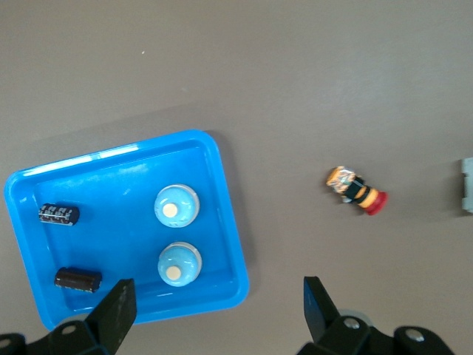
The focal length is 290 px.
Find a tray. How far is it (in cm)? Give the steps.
Pixel: (117, 239)
Opposite edges: (106, 150), (146, 321)
Size in the image = sqrt((146 - 106)**2 + (321 - 150)**2) = 176 px
Real size ~ 26.1 cm
Distance = focal length * real size / size in the image = 290 * 26.1 / 176 = 43.0 cm
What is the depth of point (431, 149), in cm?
40.0
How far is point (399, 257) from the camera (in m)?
0.419
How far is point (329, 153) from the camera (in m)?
0.410
